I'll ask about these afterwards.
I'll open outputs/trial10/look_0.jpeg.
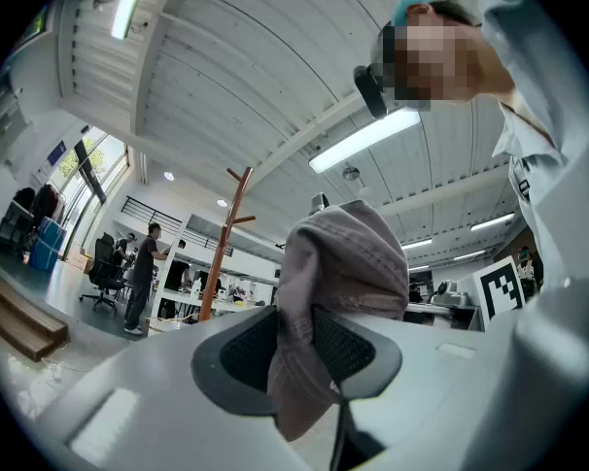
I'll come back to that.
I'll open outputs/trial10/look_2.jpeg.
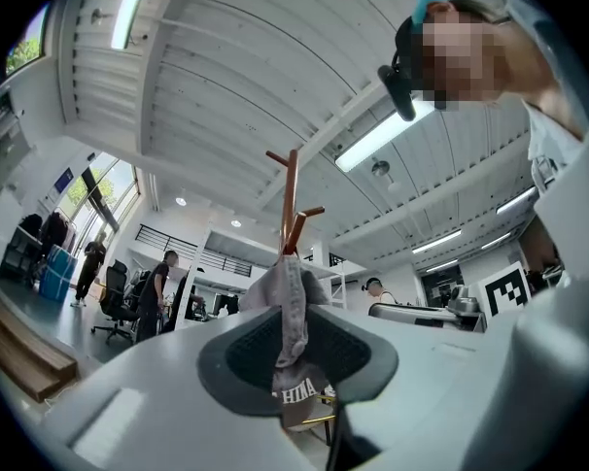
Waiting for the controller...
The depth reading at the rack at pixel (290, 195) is 0.365 m.
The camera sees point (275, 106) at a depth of 1.177 m.
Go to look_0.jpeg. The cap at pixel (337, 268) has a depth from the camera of 0.109 m.
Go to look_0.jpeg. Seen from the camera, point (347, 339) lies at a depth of 0.067 m.
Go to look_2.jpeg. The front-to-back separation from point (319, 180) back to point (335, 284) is 3.076 m.
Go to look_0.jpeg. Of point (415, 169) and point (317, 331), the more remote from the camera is point (415, 169).
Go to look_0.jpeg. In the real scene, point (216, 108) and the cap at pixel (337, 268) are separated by 2.082 m, point to point.
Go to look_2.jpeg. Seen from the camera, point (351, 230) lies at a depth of 2.999 m.
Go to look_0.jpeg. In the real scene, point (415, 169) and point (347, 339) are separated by 2.569 m, point to point.
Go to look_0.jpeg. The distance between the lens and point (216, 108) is 1.236 m.
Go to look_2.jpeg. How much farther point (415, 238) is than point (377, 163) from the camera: 1.806 m.
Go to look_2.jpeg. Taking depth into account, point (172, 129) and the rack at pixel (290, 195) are 2.148 m apart.
